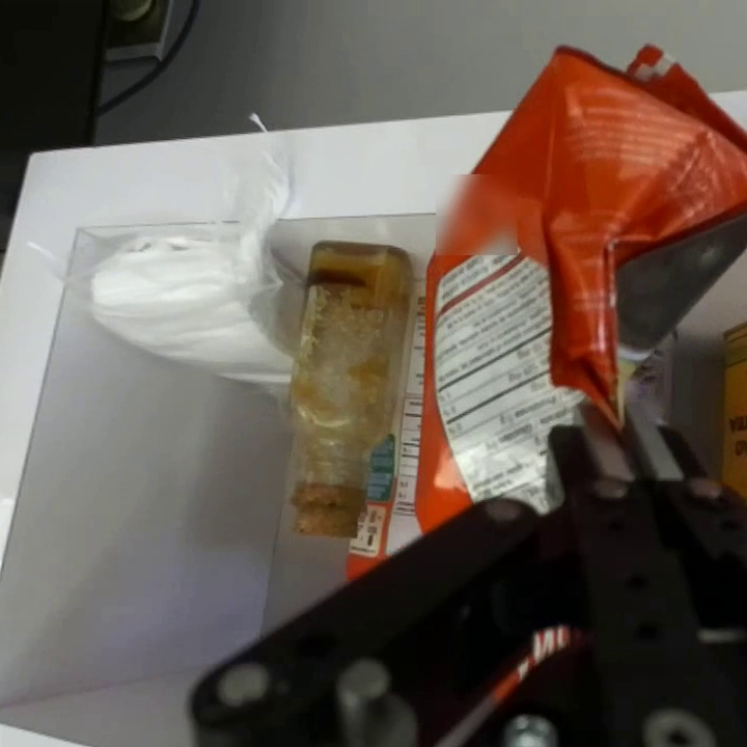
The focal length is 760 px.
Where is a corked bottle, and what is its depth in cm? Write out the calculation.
Location: (358, 283)
Endpoints: (325, 534), (367, 245)
Size in the image = √((367 - 325)² + (534 - 245)²) = 292 px
Real size ≈ 11.9 cm
Depth = focal length · real size / size in the image = 760 · 11.9 / 292 = 31.0 cm
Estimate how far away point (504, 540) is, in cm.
11.3
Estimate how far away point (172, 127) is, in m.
0.627
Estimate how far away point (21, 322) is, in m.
0.350
